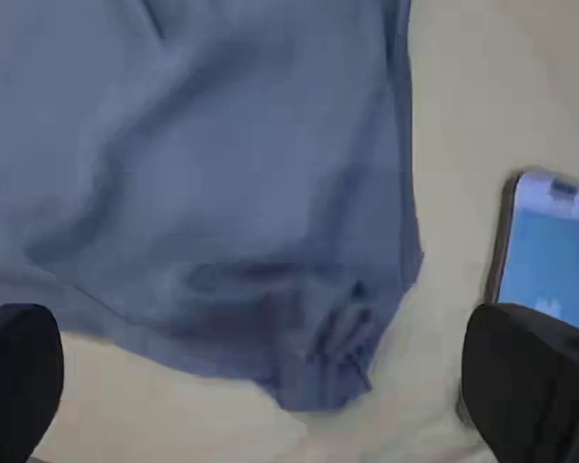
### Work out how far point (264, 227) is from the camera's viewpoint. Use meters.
0.221 meters

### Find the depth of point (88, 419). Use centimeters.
21.6 centimeters

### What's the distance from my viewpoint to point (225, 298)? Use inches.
8.8 inches

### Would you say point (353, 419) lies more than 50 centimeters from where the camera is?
no

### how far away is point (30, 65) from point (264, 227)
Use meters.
0.216 meters

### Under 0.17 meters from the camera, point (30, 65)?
no

